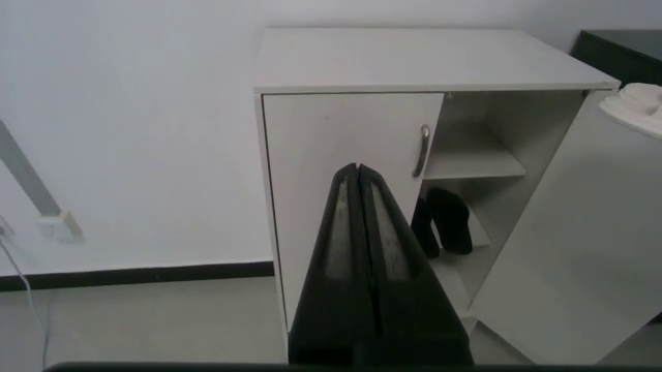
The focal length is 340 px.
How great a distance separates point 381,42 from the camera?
2.031ft

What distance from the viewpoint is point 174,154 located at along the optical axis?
32.66 inches

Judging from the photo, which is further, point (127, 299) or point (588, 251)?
point (127, 299)

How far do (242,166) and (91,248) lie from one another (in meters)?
0.56

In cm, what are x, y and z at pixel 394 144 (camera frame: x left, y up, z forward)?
(-10.4, 7.5, 54.0)

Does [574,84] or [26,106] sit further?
[26,106]

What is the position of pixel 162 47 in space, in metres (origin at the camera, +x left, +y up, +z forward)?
(0.334, 0.289, 0.672)

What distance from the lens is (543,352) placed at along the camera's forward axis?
0.80 meters

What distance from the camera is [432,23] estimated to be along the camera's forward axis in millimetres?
709

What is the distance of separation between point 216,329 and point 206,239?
0.899 feet

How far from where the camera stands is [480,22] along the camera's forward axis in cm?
72.0

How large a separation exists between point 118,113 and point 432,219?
790mm

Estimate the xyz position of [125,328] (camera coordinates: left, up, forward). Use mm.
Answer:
(610, -411, 1003)

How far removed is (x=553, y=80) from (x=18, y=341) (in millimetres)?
1448

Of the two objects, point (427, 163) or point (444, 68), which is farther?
point (427, 163)

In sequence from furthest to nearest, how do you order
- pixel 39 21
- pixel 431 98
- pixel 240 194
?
pixel 240 194 > pixel 39 21 > pixel 431 98

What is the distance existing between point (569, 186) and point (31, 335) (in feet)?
4.67

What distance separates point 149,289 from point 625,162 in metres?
1.25

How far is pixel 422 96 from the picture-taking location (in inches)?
19.36

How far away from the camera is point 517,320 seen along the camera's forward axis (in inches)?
32.18

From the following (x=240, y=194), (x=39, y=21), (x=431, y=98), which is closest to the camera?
(x=431, y=98)

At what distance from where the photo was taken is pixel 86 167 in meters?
0.83

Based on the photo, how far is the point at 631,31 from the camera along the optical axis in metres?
0.76
